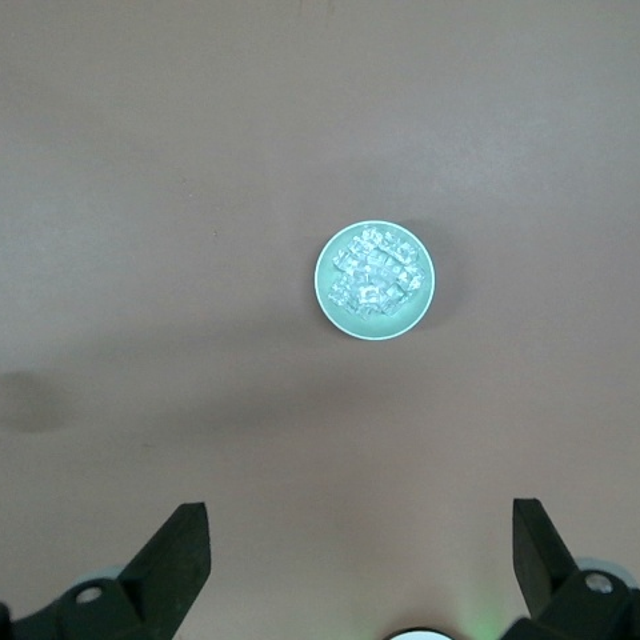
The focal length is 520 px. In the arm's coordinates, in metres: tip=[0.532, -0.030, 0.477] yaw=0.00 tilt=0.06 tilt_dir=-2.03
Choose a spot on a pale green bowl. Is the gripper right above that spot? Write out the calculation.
Pale green bowl: at (379, 327)
Where the gripper would land: (392, 308)
Offset right in the picture ≈ -0.015 m
Offset up in the picture ≈ -0.022 m
Picture right, in the arm's axes = (cos(yaw), sin(yaw)) = (cos(0.00), sin(0.00)) = (1.000, 0.000)
Picture up, in the arm's axes = (-sin(yaw), cos(yaw)) = (0.000, 1.000)
Move = offset right × picture right + offset up × picture up = -0.015 × (1.000, 0.000) + (-0.022) × (0.000, 1.000) = (-0.015, -0.022) m
Goal = tip + move = (0.532, -0.030) + (-0.015, -0.022) = (0.517, -0.052) m
Length of the move = √((-0.015)² + (-0.022)²) = 0.027 m
Lined up (within 0.02 m)? 0.027 ≥ 0.02, so no
